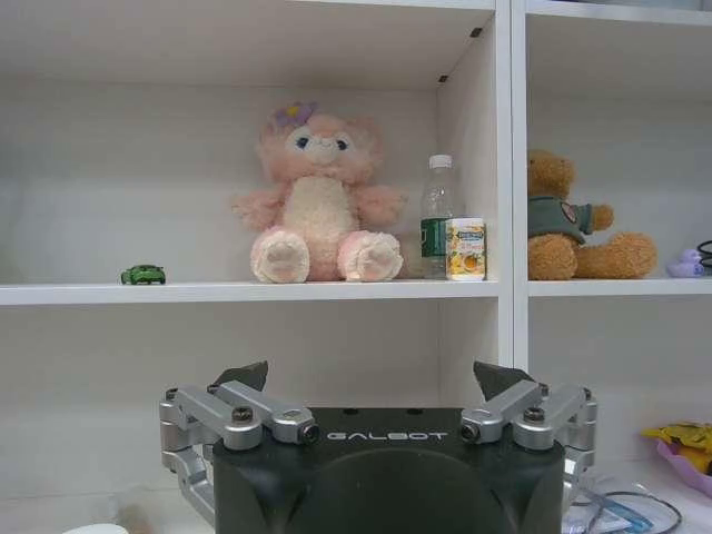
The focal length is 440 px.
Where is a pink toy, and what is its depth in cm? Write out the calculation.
Position in the image: (323, 158)
Edge pixels: (254, 193), (401, 193)
Apparent size = 401 - 254 = 147 px
True size: about 20.9 cm
Distance from the camera = focal length * true size / apparent size = 440 * 20.9 / 147 = 62.6 cm
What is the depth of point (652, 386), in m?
0.803
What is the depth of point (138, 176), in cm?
70.8
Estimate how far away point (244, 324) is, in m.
0.727
